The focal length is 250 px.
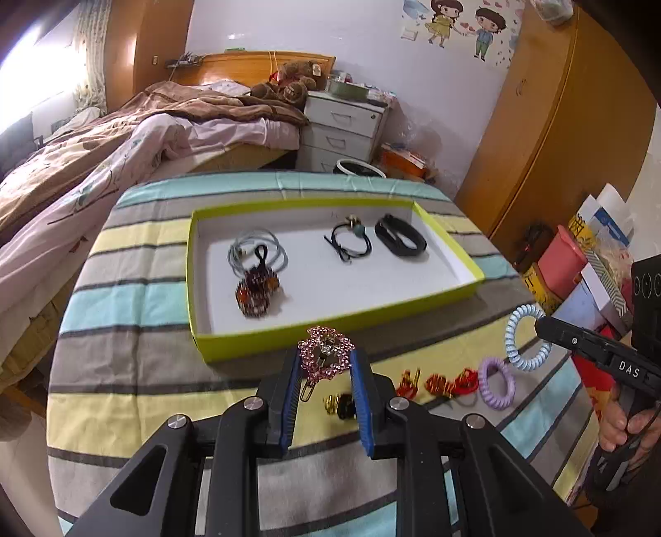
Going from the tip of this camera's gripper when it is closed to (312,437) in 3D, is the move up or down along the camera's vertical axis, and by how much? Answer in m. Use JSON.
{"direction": "down", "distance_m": 0.059}

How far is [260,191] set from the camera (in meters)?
0.32

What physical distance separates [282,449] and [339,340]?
70 millimetres

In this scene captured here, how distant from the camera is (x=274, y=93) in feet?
3.41

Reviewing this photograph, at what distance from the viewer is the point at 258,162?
98.2 centimetres

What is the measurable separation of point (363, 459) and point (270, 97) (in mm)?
1483

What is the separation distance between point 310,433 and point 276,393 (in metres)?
0.08

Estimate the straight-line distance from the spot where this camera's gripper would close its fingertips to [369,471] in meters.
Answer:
0.09

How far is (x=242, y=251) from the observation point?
0.23 m

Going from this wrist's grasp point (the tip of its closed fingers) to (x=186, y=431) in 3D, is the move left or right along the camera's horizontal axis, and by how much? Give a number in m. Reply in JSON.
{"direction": "left", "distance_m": 0.044}

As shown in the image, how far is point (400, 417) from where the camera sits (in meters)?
0.07

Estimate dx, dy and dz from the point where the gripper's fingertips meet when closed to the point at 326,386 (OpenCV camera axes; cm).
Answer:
(-0.1, 3.2, 3.6)

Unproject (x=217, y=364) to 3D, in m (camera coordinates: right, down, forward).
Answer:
(-0.076, 0.052, 0.157)

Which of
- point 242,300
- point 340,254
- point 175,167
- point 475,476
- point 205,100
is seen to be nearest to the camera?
point 475,476

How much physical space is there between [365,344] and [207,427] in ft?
0.47

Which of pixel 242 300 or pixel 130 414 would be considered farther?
pixel 242 300

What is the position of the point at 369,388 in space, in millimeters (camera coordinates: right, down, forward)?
(15, 37, 88)

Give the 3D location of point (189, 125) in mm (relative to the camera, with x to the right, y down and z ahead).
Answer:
(-462, -546, 624)

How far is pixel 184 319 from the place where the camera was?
173mm

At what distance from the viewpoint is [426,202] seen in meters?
0.41

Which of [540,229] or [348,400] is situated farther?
[540,229]

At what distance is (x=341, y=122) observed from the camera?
1059 mm

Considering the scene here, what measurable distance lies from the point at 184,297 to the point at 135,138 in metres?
0.59

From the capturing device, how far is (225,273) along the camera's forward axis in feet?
0.70

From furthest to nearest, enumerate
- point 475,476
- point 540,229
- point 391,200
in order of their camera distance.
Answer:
point 540,229
point 391,200
point 475,476

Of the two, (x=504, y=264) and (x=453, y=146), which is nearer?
(x=504, y=264)

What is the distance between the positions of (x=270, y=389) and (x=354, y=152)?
131.2 cm
